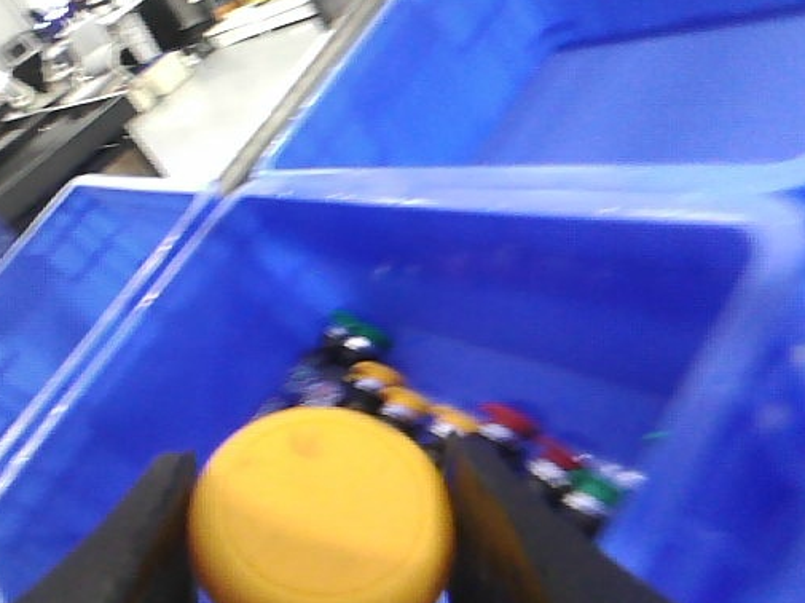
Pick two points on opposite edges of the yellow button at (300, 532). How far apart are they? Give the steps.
Real span ≈ 3.1 cm
Opposite edges: (190, 532), (451, 532)
Span in pixels = 451 − 190 = 261 px
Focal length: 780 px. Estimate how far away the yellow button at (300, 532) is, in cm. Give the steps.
Depth = focal length × real span ÷ span in pixels = 780 × 3.1 ÷ 261 = 9.3 cm
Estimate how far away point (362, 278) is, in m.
0.572
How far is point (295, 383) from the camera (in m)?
0.613
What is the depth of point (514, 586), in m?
0.077
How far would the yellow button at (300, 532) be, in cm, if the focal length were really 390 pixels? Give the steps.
Depth = focal length × real span ÷ span in pixels = 390 × 3.1 ÷ 261 = 4.6 cm
